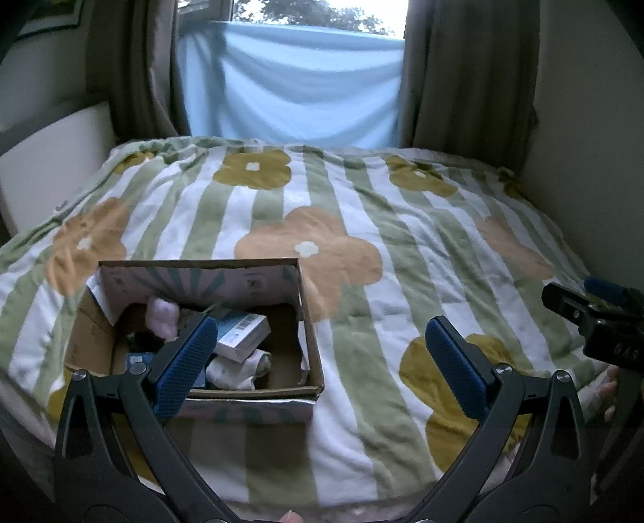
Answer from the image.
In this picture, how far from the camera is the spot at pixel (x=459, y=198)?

about 71.9 cm

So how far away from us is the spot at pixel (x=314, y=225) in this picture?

about 56.9 cm

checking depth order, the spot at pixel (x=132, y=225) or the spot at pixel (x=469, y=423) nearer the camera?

the spot at pixel (x=469, y=423)

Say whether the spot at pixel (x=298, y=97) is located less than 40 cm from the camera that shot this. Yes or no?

no

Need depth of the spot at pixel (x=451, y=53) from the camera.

about 79.0 cm

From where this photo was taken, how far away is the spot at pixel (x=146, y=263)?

about 29.7 cm

